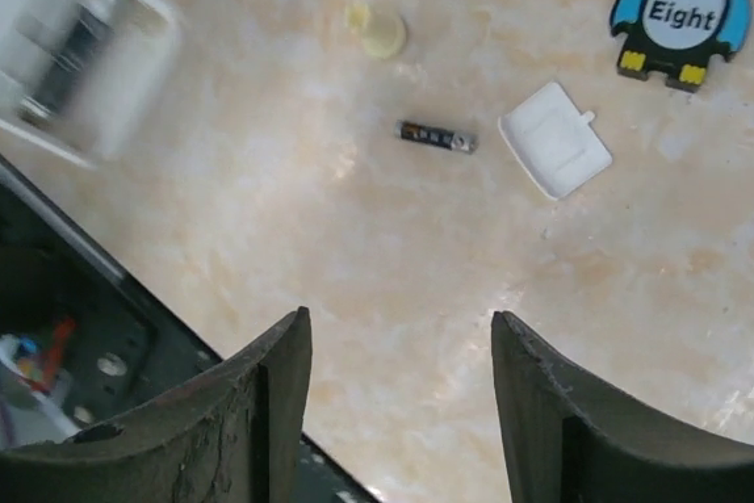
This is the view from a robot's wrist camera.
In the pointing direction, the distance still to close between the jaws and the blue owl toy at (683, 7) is 146 mm.
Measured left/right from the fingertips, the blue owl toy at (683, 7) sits 116 mm to the right.
